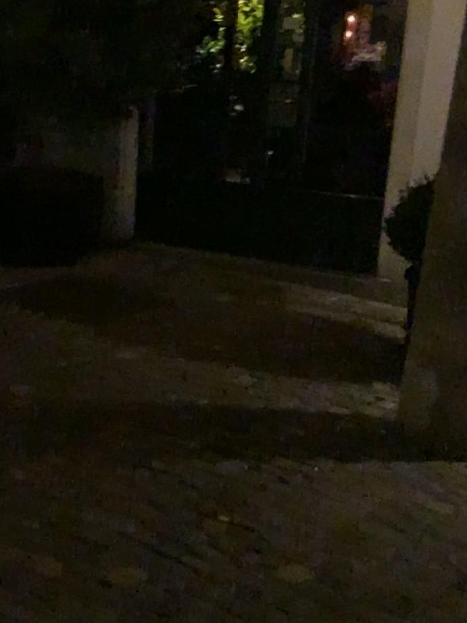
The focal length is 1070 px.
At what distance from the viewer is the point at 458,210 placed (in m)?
4.04

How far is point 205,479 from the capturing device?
3666mm

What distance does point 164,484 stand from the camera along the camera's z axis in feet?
11.8

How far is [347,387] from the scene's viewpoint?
481cm

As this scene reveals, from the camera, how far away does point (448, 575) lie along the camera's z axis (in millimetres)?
3192

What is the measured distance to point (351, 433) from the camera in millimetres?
4219
